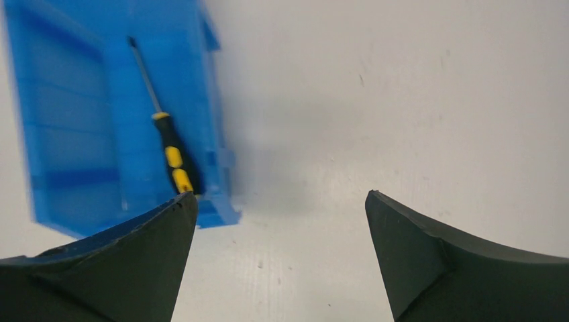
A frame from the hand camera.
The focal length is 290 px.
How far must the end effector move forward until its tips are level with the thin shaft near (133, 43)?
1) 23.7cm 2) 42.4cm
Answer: 1) 23.7cm
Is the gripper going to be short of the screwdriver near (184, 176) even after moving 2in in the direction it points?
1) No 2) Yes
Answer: 2) Yes
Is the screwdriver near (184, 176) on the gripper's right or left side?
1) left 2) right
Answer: 1) left
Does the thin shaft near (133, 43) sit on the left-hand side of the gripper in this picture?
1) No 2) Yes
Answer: 2) Yes
